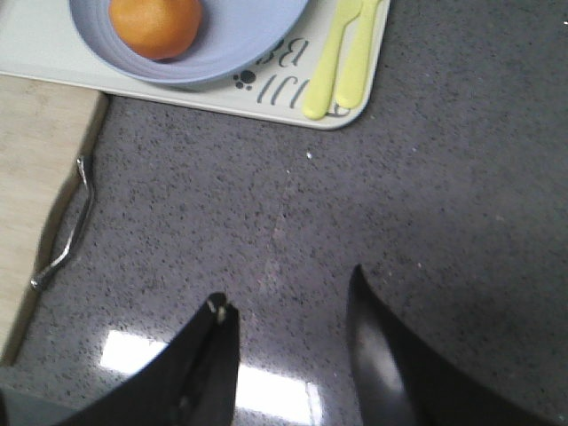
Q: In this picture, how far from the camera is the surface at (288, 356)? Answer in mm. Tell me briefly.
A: Around 321 millimetres.
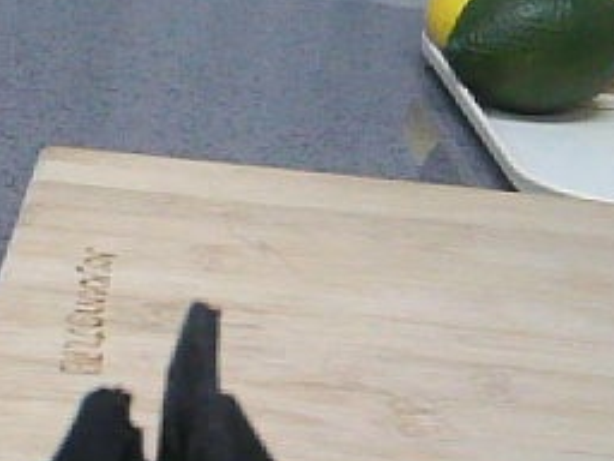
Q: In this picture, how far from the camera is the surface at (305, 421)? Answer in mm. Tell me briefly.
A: Around 271 millimetres.
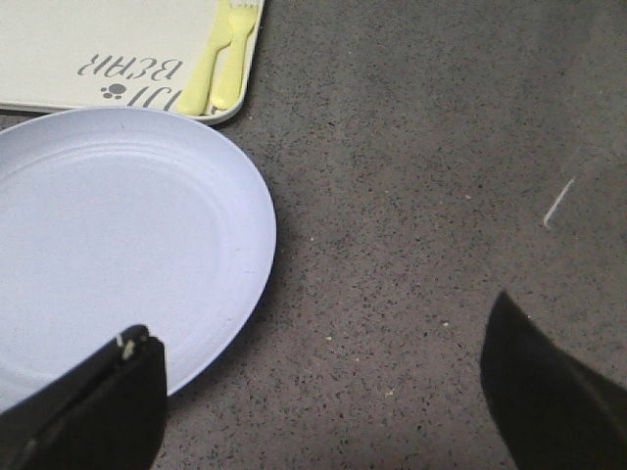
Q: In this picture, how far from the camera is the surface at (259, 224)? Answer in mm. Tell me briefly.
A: Around 303 millimetres.
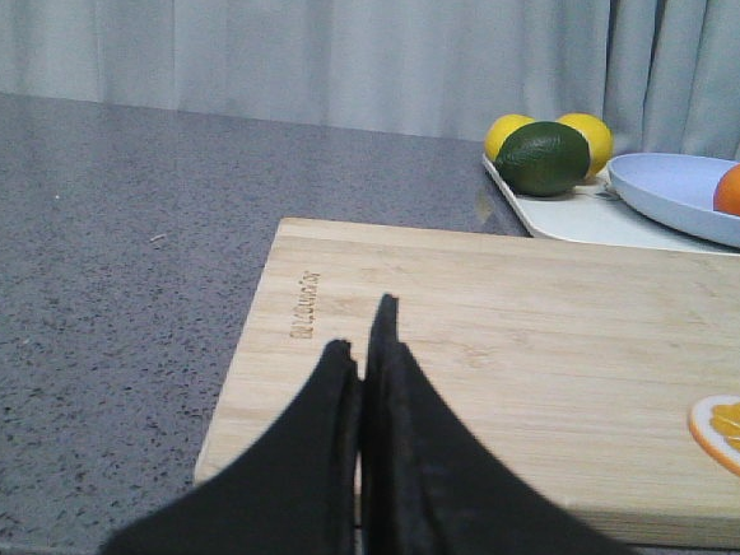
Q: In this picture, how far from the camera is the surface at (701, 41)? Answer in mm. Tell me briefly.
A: Around 737 millimetres.
